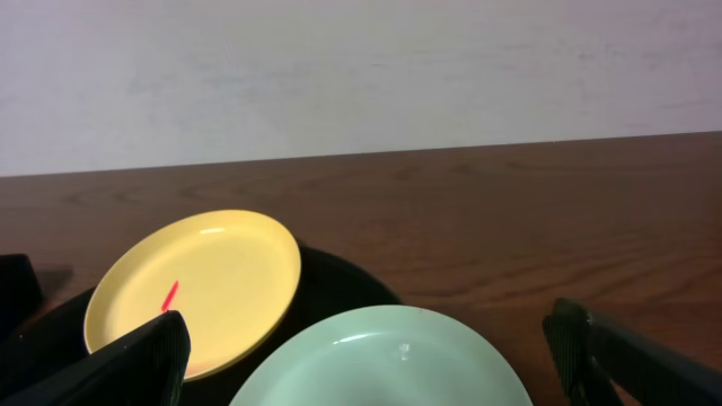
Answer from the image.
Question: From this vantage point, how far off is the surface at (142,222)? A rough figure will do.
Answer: 19 inches

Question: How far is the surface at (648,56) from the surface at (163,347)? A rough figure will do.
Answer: 26 inches

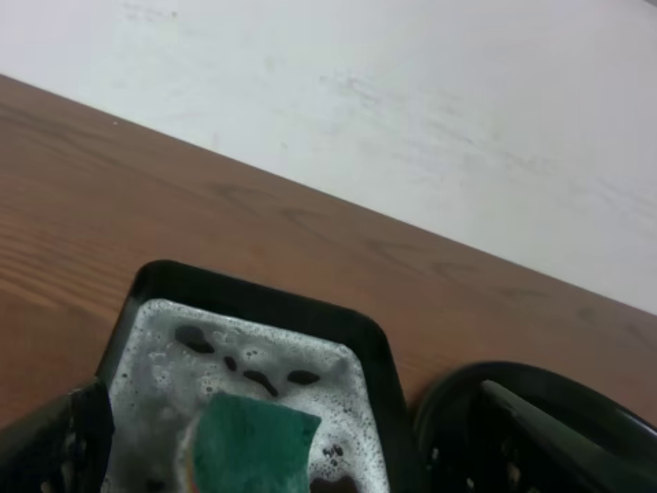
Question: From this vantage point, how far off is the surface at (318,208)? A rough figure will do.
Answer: 23 inches

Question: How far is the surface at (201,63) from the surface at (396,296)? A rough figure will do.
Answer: 14 inches

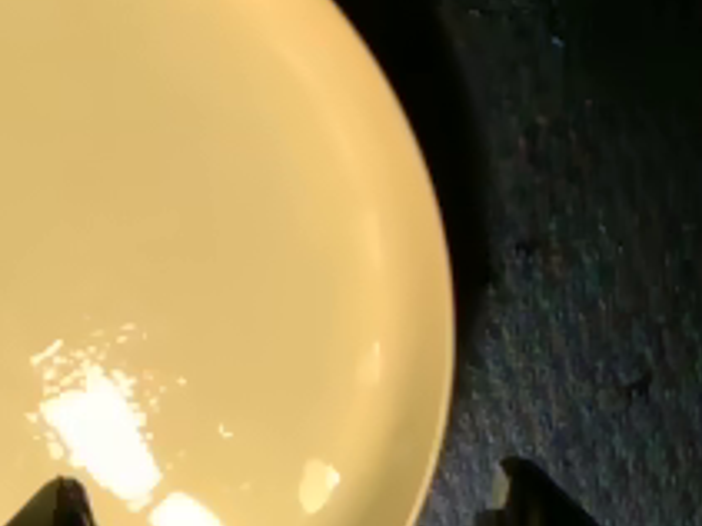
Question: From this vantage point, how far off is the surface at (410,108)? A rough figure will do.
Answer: 8 inches

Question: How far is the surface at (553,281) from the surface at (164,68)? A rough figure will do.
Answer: 3 inches

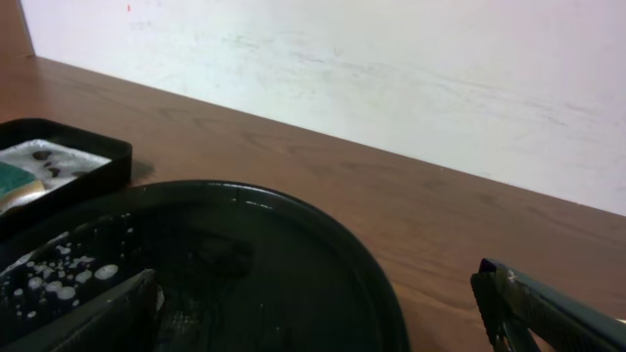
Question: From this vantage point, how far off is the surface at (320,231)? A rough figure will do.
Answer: 14 inches

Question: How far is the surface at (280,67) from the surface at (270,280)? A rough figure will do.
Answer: 18 inches

